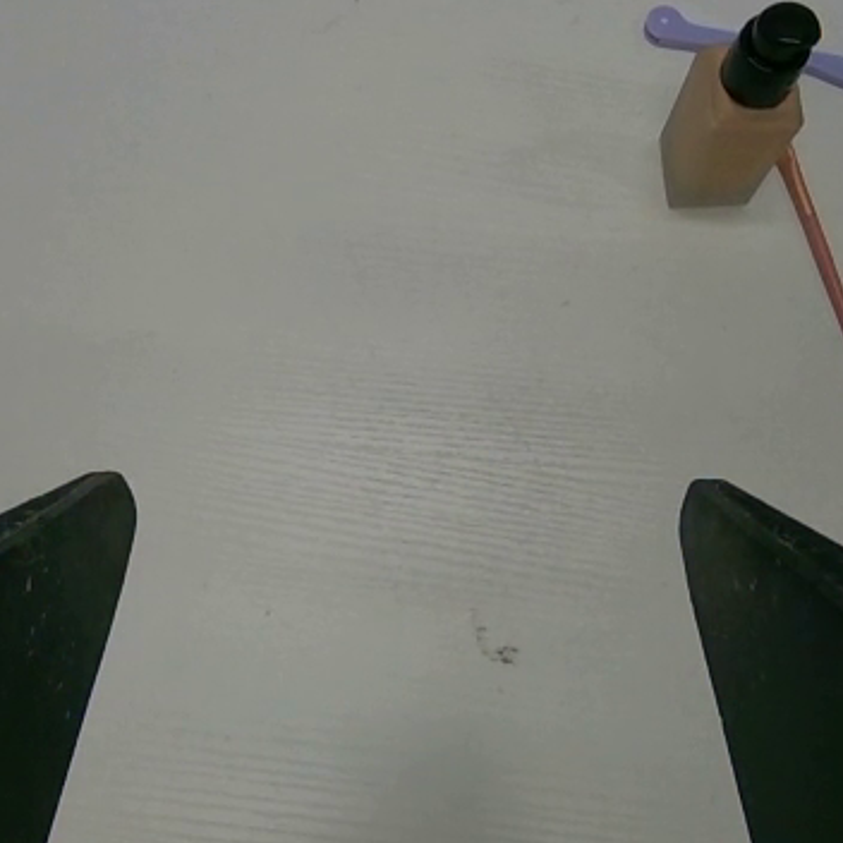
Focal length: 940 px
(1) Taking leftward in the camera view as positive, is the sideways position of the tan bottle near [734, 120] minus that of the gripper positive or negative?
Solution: Negative.
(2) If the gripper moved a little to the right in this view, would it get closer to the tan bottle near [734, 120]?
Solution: Yes.
